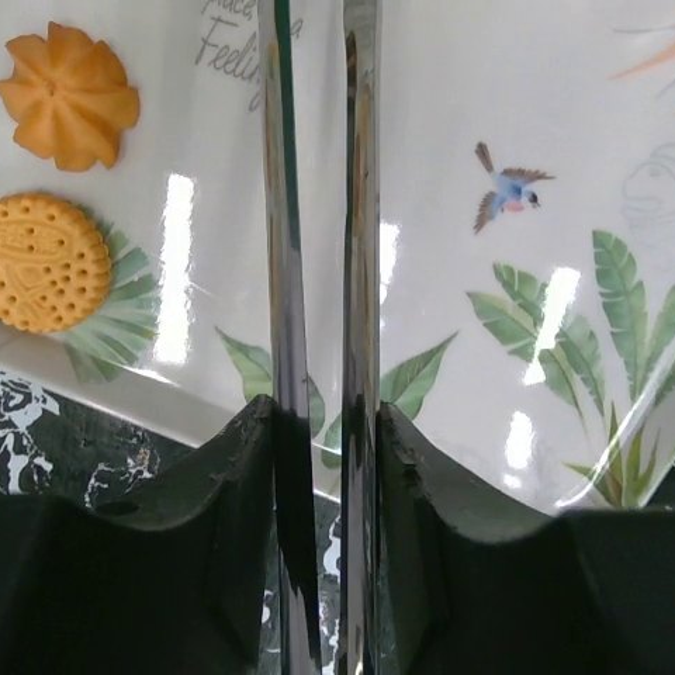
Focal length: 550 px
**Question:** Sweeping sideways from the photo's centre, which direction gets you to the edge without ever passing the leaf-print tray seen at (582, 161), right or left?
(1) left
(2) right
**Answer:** 1

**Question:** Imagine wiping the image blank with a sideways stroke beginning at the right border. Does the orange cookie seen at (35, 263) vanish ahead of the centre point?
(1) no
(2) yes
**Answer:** 1

